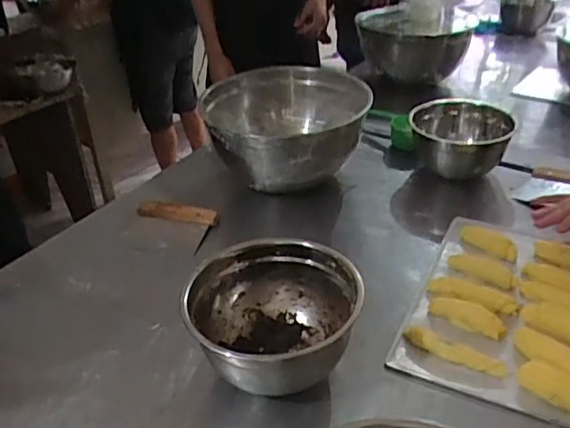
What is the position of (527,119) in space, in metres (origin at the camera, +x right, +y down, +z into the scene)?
(0.540, -0.209, 1.281)

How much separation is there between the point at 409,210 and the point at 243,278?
0.388m

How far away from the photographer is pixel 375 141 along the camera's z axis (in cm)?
121.1

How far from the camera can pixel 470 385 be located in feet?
2.271

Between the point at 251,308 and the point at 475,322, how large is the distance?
298mm

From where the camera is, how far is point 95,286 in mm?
900

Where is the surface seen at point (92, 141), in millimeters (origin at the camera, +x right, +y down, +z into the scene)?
(-776, -293, 2321)

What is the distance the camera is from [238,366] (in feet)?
2.024

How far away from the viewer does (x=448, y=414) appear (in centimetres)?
67.0

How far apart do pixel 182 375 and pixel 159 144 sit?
1708 millimetres

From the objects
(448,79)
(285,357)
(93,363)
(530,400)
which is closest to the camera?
(285,357)

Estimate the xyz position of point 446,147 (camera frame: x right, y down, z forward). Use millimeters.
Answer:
(270, -111, 964)

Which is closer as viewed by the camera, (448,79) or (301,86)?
(301,86)

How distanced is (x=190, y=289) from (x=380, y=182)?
52.9cm

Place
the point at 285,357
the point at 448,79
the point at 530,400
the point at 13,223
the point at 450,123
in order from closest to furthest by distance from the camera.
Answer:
1. the point at 285,357
2. the point at 530,400
3. the point at 450,123
4. the point at 448,79
5. the point at 13,223

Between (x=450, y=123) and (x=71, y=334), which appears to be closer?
(x=71, y=334)

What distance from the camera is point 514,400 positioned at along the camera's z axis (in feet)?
2.201

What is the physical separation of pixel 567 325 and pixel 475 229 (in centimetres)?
21.2

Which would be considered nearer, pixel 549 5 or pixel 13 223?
pixel 549 5

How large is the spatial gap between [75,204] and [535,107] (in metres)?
1.721

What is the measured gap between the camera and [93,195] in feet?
7.462

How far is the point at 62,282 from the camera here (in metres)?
0.895

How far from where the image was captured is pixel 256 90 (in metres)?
1.043
